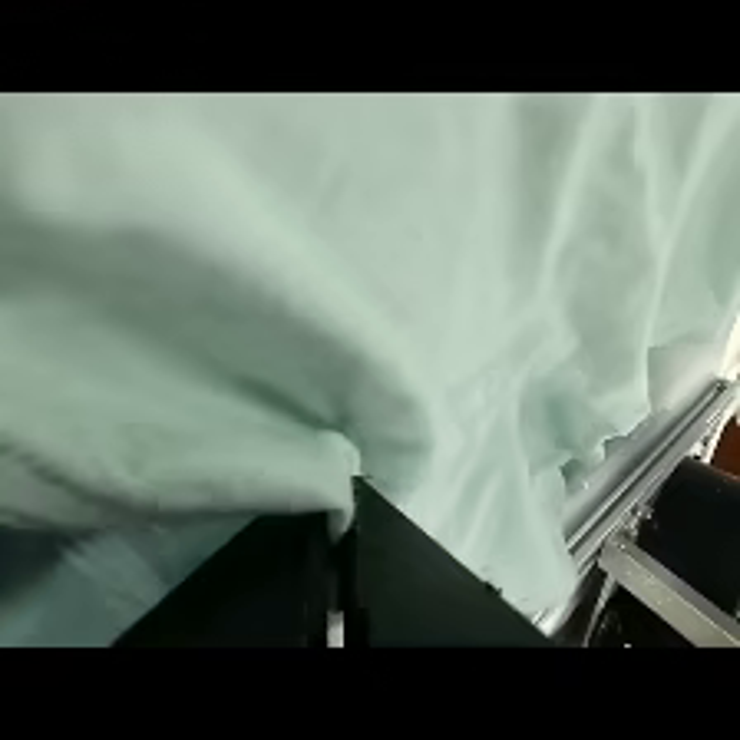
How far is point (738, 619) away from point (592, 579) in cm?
7.8

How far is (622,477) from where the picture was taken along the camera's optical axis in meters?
0.482

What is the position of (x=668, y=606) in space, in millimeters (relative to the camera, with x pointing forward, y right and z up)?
(438, 179, -123)

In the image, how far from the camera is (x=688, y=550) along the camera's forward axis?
48.7 cm

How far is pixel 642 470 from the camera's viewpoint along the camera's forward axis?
49.9 centimetres

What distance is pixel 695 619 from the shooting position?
0.426 meters

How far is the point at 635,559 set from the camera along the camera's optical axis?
1.461 ft

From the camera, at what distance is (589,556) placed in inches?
17.02

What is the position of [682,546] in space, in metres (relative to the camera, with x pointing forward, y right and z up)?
(0.490, 0.208, -0.101)

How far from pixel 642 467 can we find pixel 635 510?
35 millimetres

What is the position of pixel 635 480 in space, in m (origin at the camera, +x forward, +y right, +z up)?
(0.490, 0.180, -0.061)

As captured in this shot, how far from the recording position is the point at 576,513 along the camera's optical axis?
1.416ft

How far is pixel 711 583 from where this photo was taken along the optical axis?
47.0cm

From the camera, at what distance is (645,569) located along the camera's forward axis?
17.42 inches
